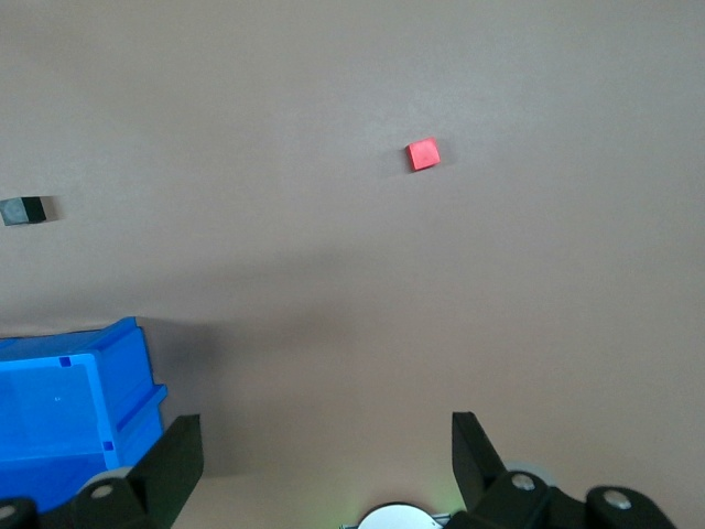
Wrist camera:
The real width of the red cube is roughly 3.8 cm.
